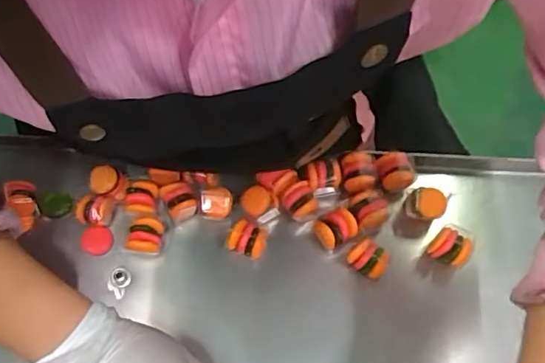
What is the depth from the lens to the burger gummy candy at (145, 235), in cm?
48.1
